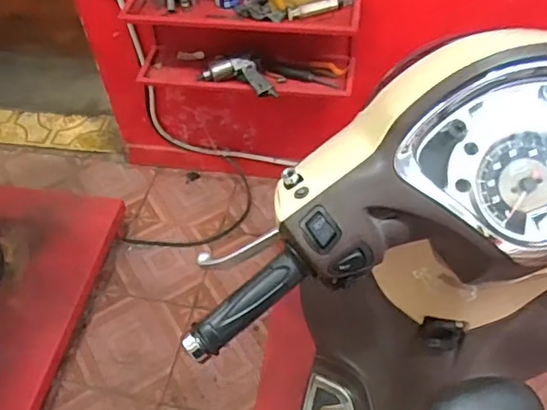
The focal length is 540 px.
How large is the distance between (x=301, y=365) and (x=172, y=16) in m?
1.003

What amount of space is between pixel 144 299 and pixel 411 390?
3.213ft

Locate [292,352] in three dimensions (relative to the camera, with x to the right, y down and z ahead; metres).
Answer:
(0.053, 0.405, 1.491)

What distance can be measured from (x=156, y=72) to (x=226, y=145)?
431 mm

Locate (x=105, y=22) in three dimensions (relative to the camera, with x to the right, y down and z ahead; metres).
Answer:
(-0.518, -0.562, 1.676)

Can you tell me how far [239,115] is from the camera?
181.3 centimetres

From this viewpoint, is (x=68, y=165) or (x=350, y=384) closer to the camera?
(x=350, y=384)

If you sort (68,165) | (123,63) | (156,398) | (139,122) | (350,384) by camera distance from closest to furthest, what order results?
(350,384), (156,398), (123,63), (139,122), (68,165)

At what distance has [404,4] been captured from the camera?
1.466 m

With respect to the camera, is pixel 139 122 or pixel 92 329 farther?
pixel 139 122

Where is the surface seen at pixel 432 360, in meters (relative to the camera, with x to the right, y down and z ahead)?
(0.250, 0.243, 0.853)

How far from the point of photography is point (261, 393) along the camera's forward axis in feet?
4.840

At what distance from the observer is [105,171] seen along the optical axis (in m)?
2.090

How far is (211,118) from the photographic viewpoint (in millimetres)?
1876

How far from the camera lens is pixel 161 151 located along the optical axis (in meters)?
2.032

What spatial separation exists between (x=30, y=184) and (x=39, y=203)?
82 mm

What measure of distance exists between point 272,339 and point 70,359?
603 millimetres

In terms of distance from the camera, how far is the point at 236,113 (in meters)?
1.804

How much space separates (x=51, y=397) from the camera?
152.5 centimetres

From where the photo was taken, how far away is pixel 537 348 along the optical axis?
0.818 meters

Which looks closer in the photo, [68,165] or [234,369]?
[234,369]

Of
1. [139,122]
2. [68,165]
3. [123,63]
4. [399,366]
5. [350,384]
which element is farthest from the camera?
[68,165]

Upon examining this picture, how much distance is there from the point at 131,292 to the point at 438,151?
139.3cm
